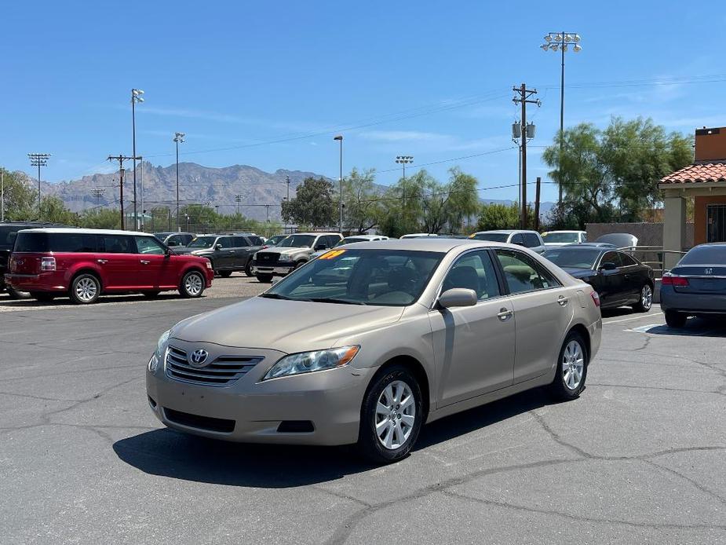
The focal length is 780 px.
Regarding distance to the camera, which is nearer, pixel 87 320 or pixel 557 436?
pixel 557 436

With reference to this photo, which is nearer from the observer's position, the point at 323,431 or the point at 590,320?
the point at 323,431

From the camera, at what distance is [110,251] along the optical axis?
1869 centimetres

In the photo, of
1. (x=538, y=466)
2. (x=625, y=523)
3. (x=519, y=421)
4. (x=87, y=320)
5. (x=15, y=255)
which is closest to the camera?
(x=625, y=523)

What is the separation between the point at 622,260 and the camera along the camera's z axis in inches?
639

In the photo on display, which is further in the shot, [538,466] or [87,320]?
[87,320]

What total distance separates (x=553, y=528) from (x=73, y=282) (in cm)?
1555

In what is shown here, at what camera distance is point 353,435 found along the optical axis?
520 cm

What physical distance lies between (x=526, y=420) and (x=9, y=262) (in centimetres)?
1478

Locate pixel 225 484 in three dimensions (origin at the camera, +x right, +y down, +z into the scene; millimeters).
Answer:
(-886, 1370, 5051)

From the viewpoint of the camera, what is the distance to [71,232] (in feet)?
59.2

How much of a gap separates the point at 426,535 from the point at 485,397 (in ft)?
7.52

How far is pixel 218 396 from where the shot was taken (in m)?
5.08

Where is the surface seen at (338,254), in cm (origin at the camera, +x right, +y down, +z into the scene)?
(-21, -15, 687)

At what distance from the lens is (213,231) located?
79625mm

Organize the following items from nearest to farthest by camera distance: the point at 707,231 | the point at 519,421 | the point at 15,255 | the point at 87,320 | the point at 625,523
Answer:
the point at 625,523 < the point at 519,421 < the point at 87,320 < the point at 15,255 < the point at 707,231

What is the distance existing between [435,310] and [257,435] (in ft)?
5.57

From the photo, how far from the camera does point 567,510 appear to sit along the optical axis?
4.66m

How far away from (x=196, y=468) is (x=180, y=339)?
2.95ft

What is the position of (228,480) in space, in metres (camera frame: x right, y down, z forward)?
(-0.88, 1.37, 5.15)

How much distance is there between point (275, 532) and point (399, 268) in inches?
106

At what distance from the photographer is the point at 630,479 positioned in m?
5.25

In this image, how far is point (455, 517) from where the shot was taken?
14.8 ft
